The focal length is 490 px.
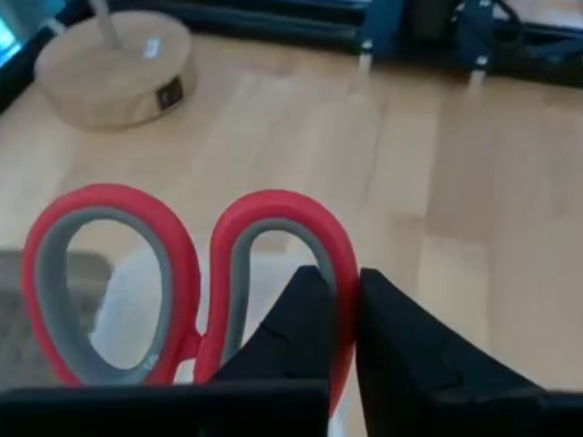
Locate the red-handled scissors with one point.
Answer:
[192, 275]

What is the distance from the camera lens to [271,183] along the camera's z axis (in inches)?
15.29

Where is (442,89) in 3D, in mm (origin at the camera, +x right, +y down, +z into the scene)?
(143, -122, 457)

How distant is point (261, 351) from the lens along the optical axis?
0.068 metres

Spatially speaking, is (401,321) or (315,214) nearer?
(401,321)

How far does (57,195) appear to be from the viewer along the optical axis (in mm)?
386

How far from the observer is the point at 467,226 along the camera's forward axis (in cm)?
35.8

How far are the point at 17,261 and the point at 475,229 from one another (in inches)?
12.96

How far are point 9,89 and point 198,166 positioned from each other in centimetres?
20.7

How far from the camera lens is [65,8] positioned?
52.3 centimetres

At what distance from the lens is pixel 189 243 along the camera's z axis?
11.9cm

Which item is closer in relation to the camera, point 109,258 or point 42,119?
point 109,258

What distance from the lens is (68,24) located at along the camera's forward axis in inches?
19.98

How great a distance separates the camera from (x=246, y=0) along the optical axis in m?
0.542

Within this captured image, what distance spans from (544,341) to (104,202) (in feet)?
0.942

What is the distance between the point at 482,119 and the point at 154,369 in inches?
15.45

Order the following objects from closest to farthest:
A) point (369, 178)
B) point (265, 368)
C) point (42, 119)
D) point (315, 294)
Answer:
point (265, 368) → point (315, 294) → point (369, 178) → point (42, 119)

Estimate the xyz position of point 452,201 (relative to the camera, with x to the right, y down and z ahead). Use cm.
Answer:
(12.4, -1.3, 37.2)
